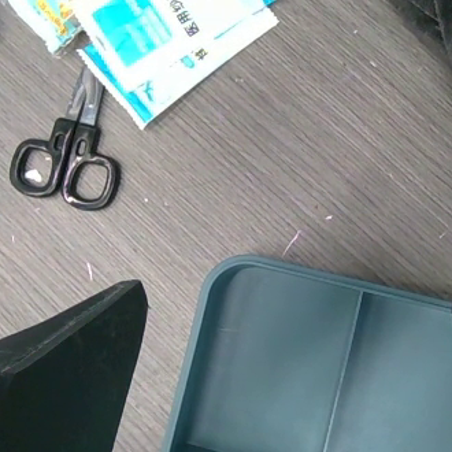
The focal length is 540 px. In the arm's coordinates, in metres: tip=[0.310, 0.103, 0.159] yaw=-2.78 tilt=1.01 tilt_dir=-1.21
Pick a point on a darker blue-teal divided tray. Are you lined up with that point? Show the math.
Darker blue-teal divided tray: pixel (322, 436)
Where the gripper would land, going straight down: (303, 299)
Gap right in the picture ~ 0.010 m
Gap up in the picture ~ -0.072 m
Picture right, in the arm's axes = (cos(yaw), sin(yaw)) = (cos(-2.78), sin(-2.78)) = (-0.935, -0.354)
Picture up, in the arm's axes = (-sin(yaw), cos(yaw)) = (0.354, -0.935)
Move = gap right * picture right + gap up * picture up = 0.010 * (-0.935, -0.354) + (-0.072) * (0.354, -0.935) = (-0.035, 0.064) m
Goal = tip + move = (0.310, 0.103) + (-0.035, 0.064) = (0.275, 0.167) m
Distance to move = sqrt((-0.035)**2 + 0.064**2) = 0.073 m
Lined up (within 0.02 m)? 0.073 >= 0.02, so no
